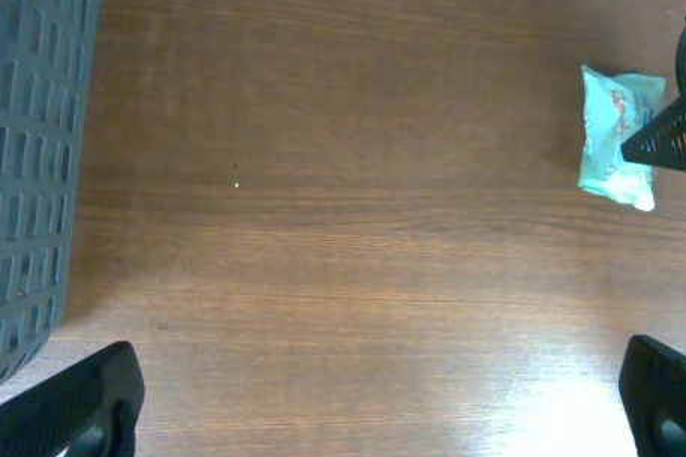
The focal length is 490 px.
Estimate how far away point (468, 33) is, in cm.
44.8
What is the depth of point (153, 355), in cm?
40.0
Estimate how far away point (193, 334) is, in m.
0.405
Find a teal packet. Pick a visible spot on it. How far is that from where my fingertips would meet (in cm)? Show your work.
Where the fingertips would meet: at (381, 366), depth ≈ 9.5 cm
Teal packet: at (625, 96), depth ≈ 42.5 cm
Ahead = object depth - fingertip depth = 42.5 - 9.5 = 33.0 cm
Right of the fingertips ≈ 21.1 cm
Down from the fingertips ≈ -12.0 cm
Straight-line distance = √(ahead² + right² + down²) = √(33.0² + 21.1² + (-12.0)²) = 41.0 cm
